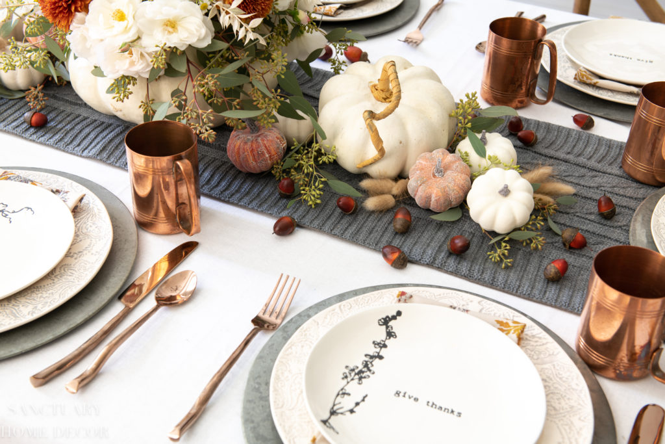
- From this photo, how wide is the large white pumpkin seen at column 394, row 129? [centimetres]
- Maybe 15.4 centimetres.
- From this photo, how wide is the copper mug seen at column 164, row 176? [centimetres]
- Maybe 7.2 centimetres.
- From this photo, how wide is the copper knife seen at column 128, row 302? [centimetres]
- Maybe 2.1 centimetres.
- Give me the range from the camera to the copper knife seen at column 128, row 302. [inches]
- That's 35.1 inches.
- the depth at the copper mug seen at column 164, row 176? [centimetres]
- 94.1 centimetres.
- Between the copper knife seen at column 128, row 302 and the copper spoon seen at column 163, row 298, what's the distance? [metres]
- My estimate is 0.034 metres.
